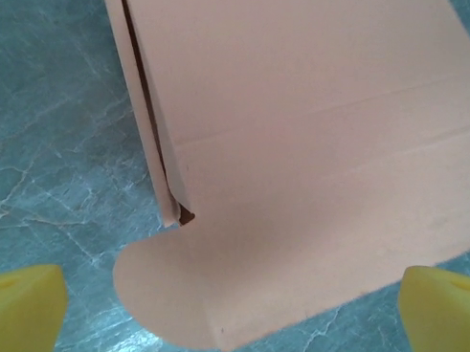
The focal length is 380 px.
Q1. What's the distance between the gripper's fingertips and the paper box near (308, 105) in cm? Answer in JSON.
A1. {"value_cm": 7.5}

